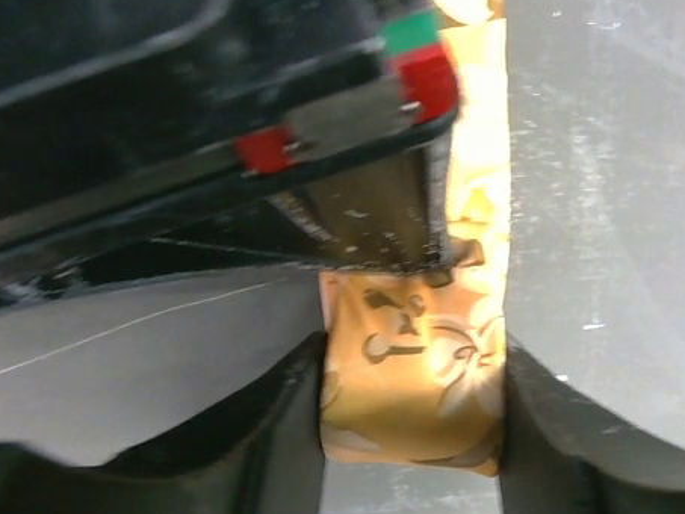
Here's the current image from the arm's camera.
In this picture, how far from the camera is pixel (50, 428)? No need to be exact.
Looks like 6 in.
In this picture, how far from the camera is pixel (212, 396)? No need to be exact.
Looks like 6 in.
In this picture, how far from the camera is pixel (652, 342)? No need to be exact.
Looks like 6 in.
